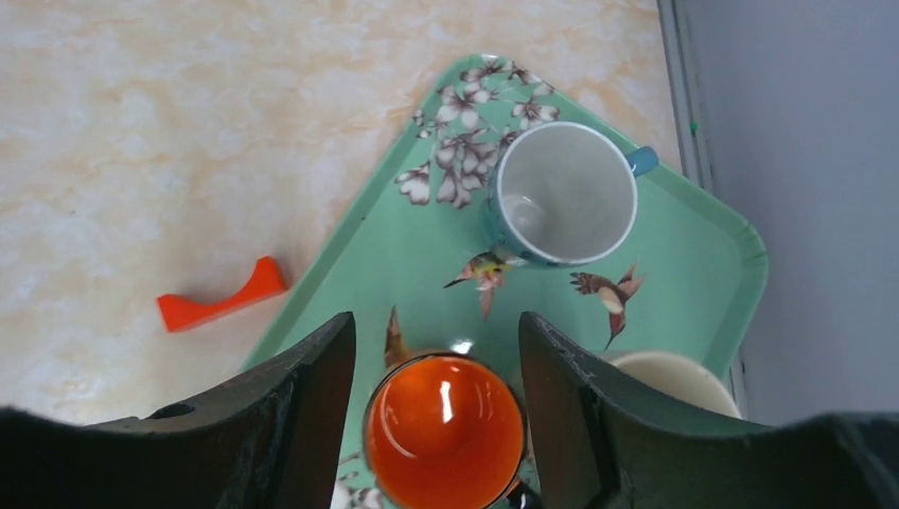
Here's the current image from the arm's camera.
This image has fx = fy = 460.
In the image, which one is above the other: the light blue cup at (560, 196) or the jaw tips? The light blue cup at (560, 196).
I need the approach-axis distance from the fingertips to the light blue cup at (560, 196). 159 millimetres.
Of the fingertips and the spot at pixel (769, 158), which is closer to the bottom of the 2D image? The fingertips.
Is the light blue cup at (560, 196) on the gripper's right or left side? Right.
